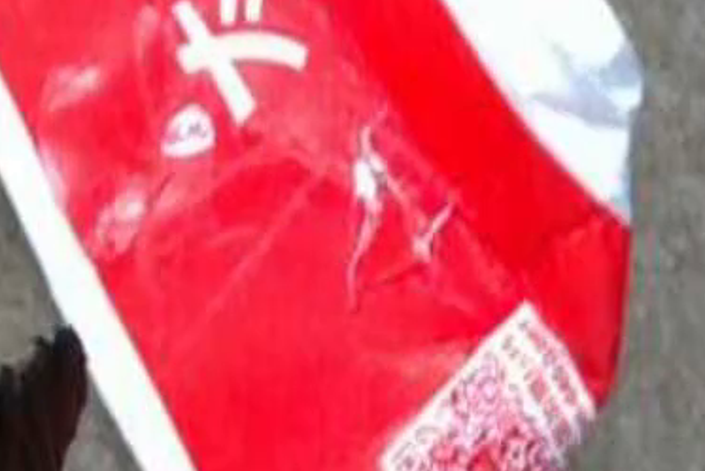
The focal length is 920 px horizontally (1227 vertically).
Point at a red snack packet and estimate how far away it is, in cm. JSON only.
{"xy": [275, 182], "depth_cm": 17.0}
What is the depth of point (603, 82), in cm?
14.9
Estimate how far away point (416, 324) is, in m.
0.167
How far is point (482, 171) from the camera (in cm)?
16.5
